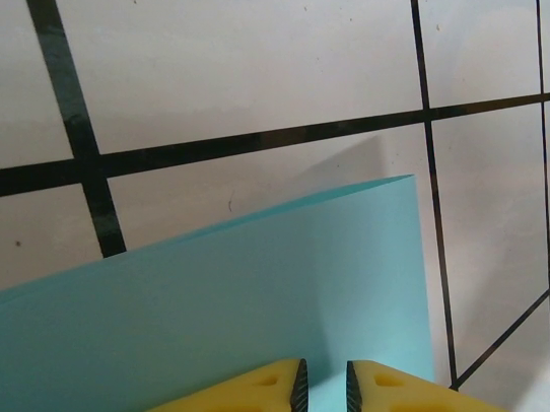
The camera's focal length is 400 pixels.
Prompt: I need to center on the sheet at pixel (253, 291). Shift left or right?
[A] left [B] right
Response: A

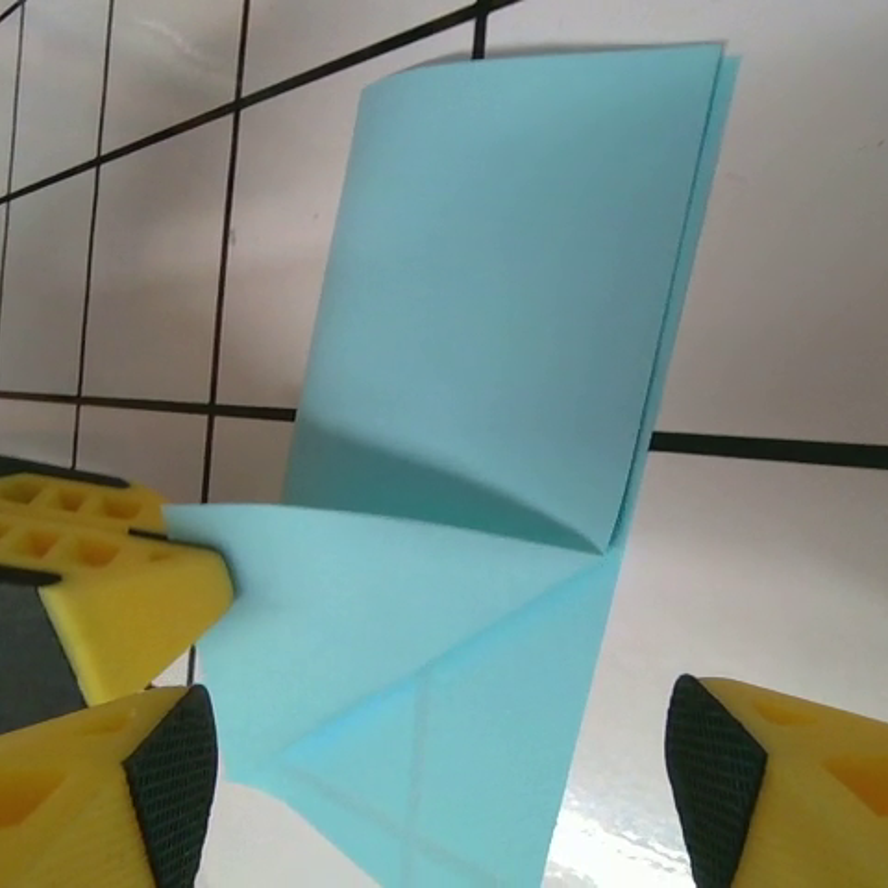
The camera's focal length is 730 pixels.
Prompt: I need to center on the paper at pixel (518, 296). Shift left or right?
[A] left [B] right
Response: B

